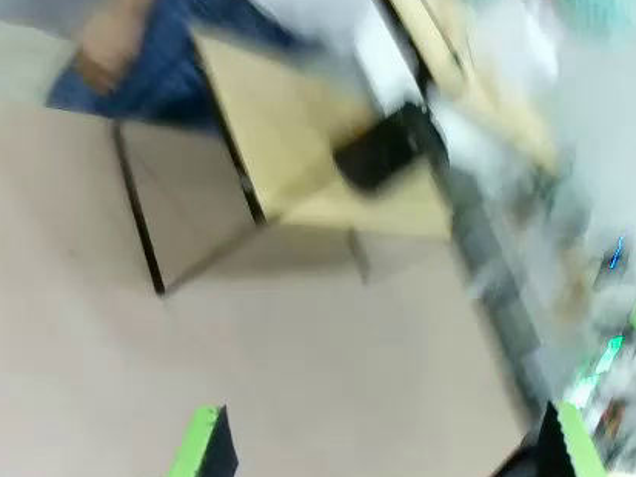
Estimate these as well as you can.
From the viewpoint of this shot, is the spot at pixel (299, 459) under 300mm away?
no

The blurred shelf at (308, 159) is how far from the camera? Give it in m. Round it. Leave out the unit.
0.56

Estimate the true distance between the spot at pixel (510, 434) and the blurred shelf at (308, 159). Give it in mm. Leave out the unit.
786

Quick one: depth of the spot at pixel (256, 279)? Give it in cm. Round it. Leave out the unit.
67

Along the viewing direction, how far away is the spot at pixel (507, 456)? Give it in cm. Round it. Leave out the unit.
100

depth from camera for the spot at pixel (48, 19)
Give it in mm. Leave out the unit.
1463

